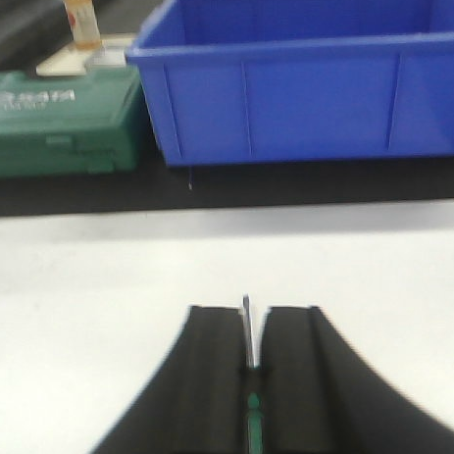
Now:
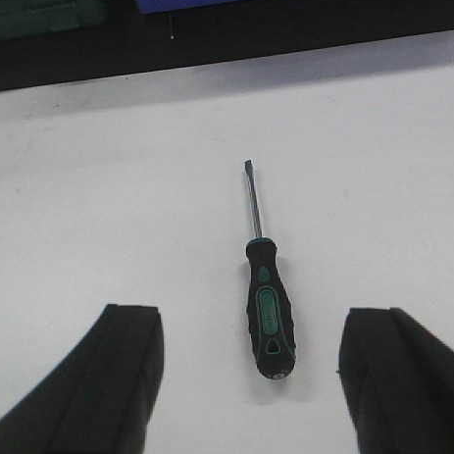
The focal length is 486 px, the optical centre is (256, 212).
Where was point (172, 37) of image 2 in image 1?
[190, 185]
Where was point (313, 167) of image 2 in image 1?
hidden
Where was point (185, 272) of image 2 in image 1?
hidden
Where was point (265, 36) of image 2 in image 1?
[268, 191]
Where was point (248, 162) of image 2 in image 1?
[246, 297]
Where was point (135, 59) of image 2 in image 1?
[156, 200]
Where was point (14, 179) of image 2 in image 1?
[34, 296]
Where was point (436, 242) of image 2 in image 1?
[409, 384]
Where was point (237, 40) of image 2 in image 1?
[245, 192]
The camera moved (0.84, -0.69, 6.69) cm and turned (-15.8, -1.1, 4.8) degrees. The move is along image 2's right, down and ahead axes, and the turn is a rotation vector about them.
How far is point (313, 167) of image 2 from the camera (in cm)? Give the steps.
Same point in image 1: hidden, so can't triangulate
Estimated depth ≈ 45.1 cm
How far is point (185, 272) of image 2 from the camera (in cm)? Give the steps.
Same point in image 1: hidden, so can't triangulate
Estimated depth ≈ 39.9 cm
